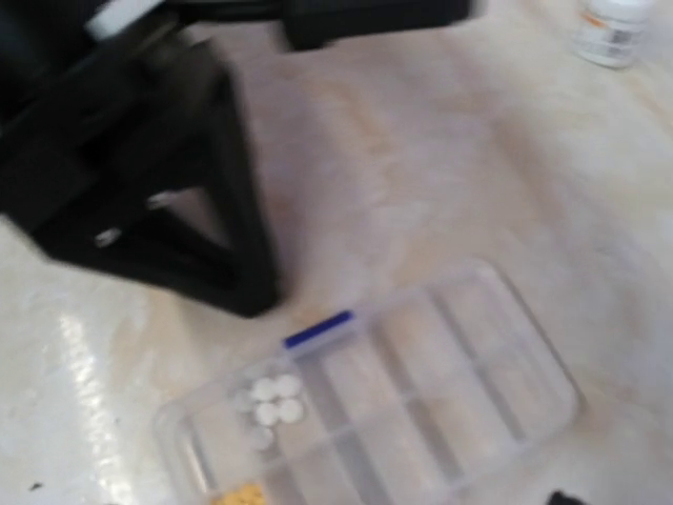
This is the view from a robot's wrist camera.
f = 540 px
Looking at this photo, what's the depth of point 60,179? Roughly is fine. ~11 cm.
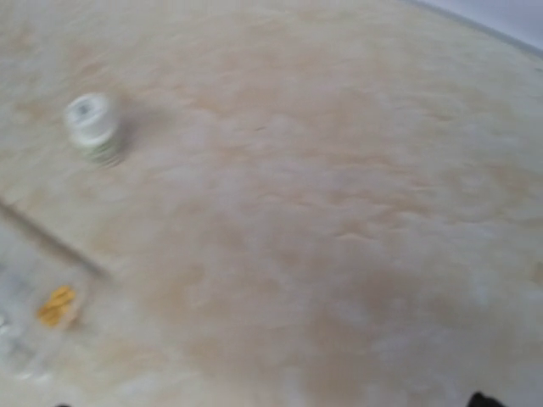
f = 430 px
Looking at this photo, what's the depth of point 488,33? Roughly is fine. ~39 cm.
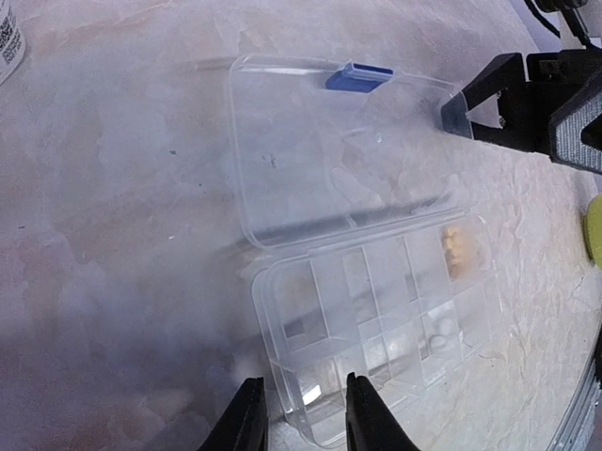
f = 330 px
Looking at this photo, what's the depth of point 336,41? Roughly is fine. ~16 cm.
